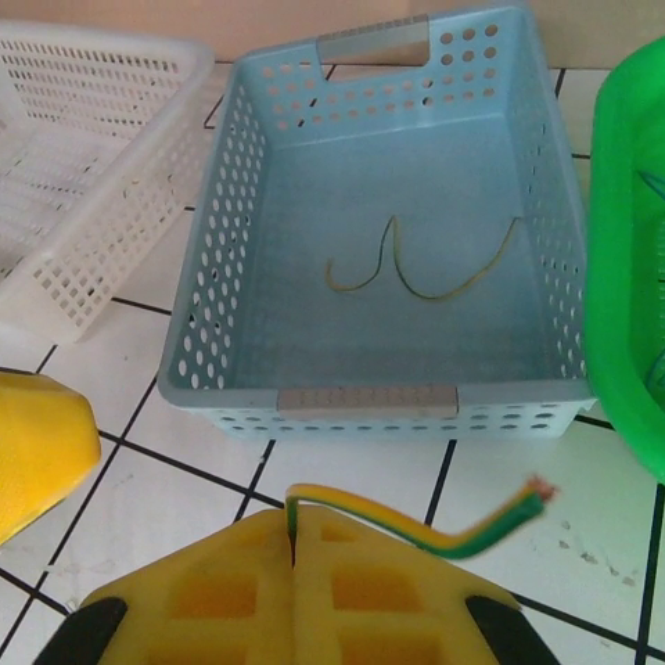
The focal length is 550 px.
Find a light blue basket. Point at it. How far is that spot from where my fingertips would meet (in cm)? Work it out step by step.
Where the fingertips would meet: at (291, 540), depth ≈ 9.3 cm
Light blue basket: at (450, 144), depth ≈ 41.9 cm
Forward = object depth - fingertip depth = 41.9 - 9.3 = 32.6 cm
Right of the fingertips ≈ 13.0 cm
Down from the fingertips ≈ -18.3 cm
Distance = √(forward² + right² + down²) = √(32.6² + 13.0² + (-18.3)²) = 39.6 cm
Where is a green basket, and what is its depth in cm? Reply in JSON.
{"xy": [654, 294], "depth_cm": 31.3}
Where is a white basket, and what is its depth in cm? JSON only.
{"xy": [17, 166], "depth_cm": 56.0}
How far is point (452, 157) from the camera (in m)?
0.41
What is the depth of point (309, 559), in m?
0.07
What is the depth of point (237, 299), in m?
0.37
